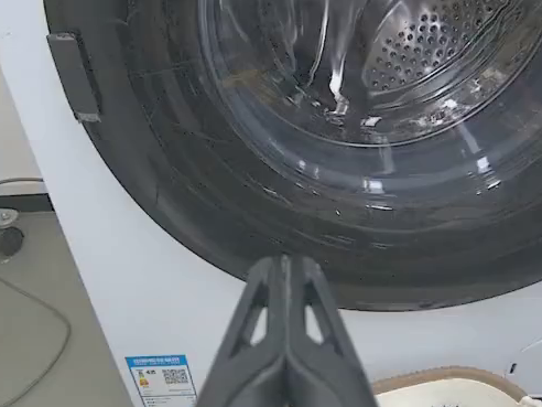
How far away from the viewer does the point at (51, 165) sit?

459 millimeters

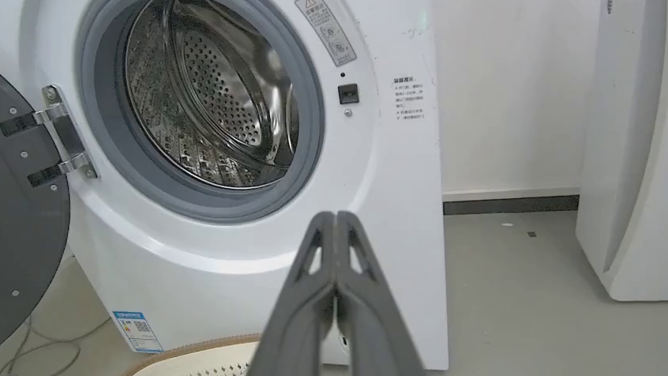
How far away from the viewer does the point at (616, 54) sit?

598 millimeters

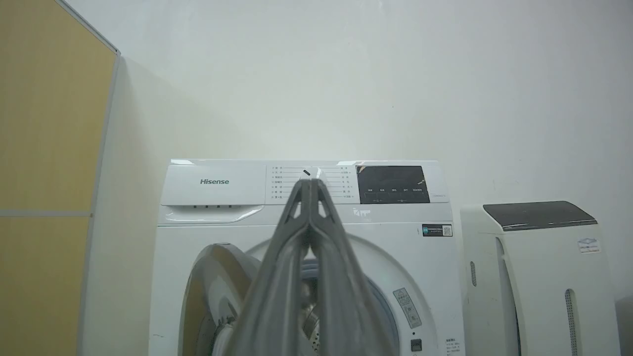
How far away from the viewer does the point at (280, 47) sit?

1066 millimeters

